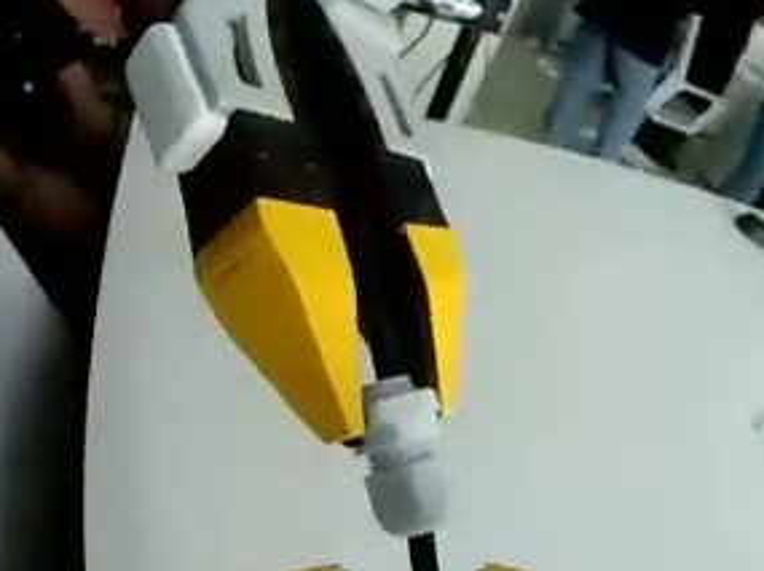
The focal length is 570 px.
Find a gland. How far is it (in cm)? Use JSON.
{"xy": [400, 446], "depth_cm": 10.7}
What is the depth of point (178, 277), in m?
0.369
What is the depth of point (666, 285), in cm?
59.5
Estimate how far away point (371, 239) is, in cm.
13.1
